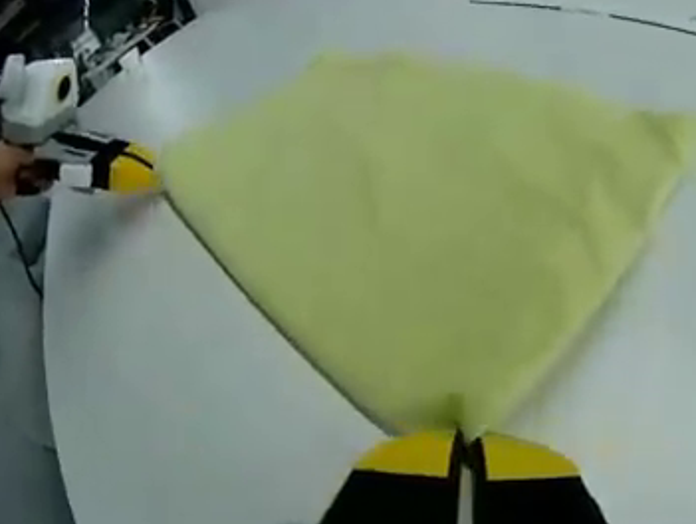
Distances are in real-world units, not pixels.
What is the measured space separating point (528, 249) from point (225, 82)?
1.591 feet

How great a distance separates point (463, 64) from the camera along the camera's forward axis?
292 millimetres

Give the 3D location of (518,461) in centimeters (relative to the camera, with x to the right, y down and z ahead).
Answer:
(3.8, 4.9, 8.6)

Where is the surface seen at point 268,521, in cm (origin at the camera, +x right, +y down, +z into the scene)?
(-3.6, 9.5, 13.4)

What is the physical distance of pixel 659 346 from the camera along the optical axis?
4.51 inches

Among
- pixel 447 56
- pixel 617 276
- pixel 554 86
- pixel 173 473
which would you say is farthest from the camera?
pixel 447 56

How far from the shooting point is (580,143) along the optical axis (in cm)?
18.7

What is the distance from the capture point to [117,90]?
0.973 m

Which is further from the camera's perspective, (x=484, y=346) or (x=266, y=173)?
(x=266, y=173)

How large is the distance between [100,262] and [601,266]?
0.364m

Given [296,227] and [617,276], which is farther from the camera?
[296,227]

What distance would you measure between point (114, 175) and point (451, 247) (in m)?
0.301

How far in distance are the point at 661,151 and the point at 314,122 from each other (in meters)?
0.238

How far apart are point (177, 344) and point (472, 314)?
0.514 feet

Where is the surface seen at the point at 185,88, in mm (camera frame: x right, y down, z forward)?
(-269, -258, 583)

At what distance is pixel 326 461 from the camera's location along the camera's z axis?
0.142 meters

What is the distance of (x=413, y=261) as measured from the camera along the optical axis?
18.3 centimetres

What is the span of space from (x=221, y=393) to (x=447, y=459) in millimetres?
121

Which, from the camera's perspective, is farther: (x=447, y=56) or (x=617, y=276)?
(x=447, y=56)

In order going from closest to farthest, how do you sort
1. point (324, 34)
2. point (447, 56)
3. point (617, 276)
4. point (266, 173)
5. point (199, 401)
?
point (617, 276) < point (199, 401) < point (266, 173) < point (447, 56) < point (324, 34)

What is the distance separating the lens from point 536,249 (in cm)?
15.9

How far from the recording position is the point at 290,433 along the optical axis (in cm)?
15.5

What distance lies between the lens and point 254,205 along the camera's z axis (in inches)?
10.38
